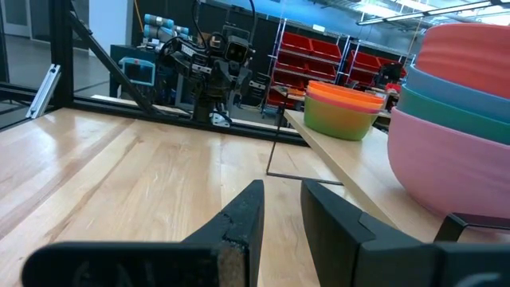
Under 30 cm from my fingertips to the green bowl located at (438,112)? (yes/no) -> yes
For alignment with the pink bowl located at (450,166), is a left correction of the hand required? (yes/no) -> no
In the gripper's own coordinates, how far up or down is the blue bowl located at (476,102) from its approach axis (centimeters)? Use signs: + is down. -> -2.6
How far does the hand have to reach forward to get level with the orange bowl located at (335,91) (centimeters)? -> 29.4
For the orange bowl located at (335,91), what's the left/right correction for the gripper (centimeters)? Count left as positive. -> -11.0
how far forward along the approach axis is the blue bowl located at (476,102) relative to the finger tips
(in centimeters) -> 6.1
